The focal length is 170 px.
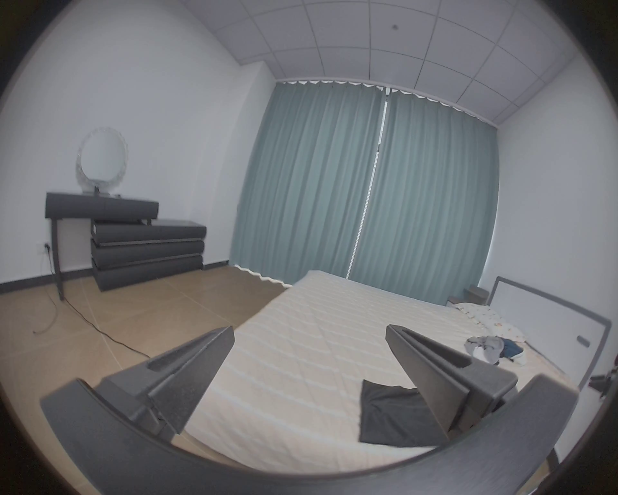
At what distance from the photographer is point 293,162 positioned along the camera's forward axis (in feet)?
6.435

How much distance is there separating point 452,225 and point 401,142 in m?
1.142

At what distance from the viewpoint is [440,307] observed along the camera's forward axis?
1.278m

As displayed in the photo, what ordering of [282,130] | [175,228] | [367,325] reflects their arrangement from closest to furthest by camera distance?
1. [367,325]
2. [175,228]
3. [282,130]

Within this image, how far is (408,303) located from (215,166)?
97.63 inches

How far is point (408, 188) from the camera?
1650 mm

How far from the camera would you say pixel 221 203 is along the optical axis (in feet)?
6.213

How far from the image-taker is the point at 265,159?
6.721 ft

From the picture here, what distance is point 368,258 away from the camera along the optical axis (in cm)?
182.9

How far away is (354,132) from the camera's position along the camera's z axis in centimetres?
173.6

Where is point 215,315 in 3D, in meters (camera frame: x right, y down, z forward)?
(-0.737, 0.530, 1.168)

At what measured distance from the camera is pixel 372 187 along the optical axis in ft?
5.737

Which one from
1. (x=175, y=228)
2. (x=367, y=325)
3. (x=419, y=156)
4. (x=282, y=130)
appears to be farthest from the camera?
(x=282, y=130)

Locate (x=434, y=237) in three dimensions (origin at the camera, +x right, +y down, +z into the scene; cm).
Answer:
(142.8, -11.5, 162.1)

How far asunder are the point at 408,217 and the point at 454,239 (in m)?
0.652

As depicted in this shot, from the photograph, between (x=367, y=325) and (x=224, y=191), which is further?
(x=224, y=191)

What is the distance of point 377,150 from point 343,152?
40.4 cm

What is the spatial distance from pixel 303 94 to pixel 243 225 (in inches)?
81.56

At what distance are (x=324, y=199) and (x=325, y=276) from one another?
90.4 centimetres

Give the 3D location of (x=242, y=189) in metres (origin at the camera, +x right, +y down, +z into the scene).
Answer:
(-0.925, -0.808, 2.159)

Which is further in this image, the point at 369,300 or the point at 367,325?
the point at 369,300

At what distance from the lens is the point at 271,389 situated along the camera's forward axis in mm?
346

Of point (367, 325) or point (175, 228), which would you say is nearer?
point (367, 325)
